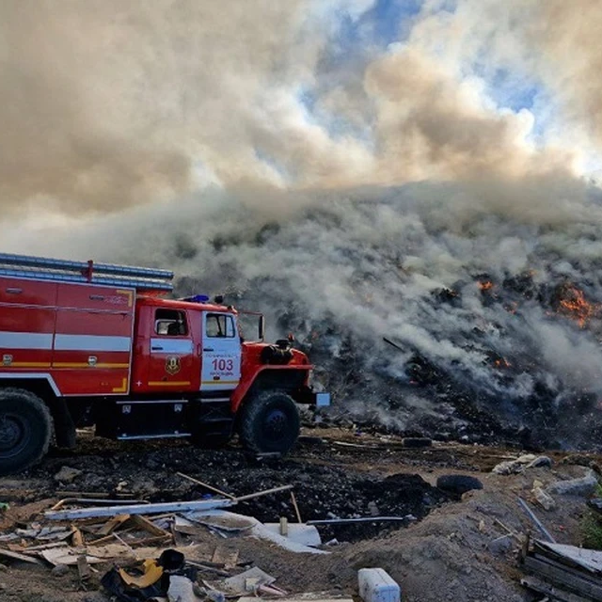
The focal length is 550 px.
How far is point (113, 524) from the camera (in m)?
5.859
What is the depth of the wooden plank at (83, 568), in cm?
444.5
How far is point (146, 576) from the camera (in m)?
4.160
